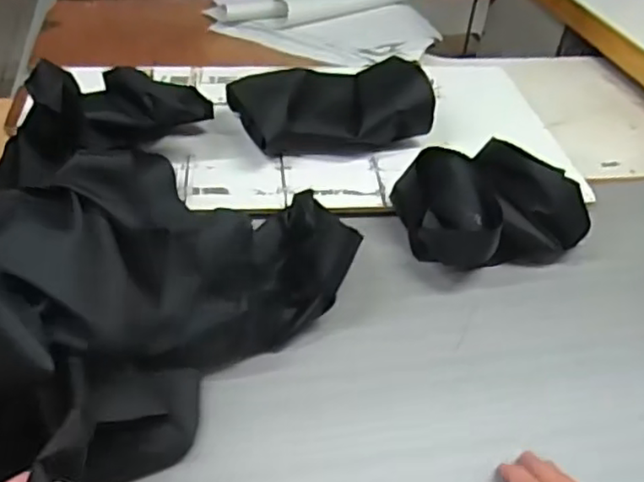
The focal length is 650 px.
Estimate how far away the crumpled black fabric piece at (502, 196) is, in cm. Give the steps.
Edge pixels: (395, 212), (581, 191)
Real span ≈ 20.0 cm
Apparent span = √((581 − 395)² + (212 − 191)²) = 187 px
Depth = focal length × real span ÷ apparent span = 650 × 20.0 ÷ 187 = 69.5 cm
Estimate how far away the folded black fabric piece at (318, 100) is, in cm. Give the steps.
Edge pixels: (230, 108), (432, 84)
Real span ≈ 25.3 cm
Apparent span = √((432 − 230)² + (108 − 84)²) = 203 px
Depth = focal length × real span ÷ apparent span = 650 × 25.3 ÷ 203 = 81.0 cm
